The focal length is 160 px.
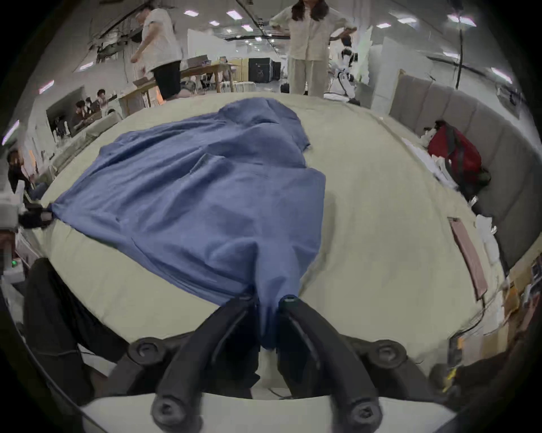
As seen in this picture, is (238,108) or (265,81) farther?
(265,81)

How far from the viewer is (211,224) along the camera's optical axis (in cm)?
13.5

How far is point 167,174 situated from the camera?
0.588ft

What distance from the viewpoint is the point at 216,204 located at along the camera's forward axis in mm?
146

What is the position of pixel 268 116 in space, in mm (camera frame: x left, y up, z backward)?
(6, 188, -265)

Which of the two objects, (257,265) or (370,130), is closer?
(257,265)

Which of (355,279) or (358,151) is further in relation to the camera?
(358,151)

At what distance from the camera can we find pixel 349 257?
13.7cm

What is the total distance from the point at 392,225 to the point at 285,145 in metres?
0.174

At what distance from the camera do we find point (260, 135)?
21.2 cm

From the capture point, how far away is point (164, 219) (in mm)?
135

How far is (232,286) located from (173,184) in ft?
0.470

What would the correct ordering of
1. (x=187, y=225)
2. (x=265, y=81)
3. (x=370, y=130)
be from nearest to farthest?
(x=187, y=225) < (x=370, y=130) < (x=265, y=81)

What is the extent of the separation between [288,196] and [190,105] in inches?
32.50

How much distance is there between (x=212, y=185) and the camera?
0.166 m

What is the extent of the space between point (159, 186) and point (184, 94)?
2.809m

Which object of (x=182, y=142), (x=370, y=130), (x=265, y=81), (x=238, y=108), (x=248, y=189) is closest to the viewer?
(x=248, y=189)

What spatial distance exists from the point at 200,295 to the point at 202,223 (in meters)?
0.062

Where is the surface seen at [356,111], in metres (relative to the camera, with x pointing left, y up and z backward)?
(-0.424, 0.522, -0.608)

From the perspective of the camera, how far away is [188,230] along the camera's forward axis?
0.430 ft

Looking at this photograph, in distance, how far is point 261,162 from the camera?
20.8 cm

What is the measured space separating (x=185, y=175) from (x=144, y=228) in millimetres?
84

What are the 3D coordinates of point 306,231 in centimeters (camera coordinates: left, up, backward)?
(-2.9, -1.2, -13.0)
